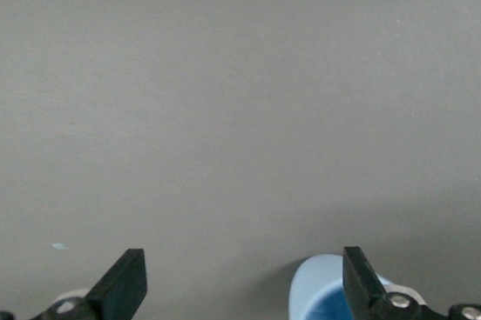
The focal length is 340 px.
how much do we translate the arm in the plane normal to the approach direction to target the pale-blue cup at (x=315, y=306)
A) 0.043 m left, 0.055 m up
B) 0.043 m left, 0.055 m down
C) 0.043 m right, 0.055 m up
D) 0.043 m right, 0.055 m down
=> D
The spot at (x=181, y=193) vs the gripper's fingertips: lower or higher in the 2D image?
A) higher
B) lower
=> A
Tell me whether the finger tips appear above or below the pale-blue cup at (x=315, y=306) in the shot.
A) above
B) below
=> A
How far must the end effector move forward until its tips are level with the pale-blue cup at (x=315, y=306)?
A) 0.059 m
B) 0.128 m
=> A
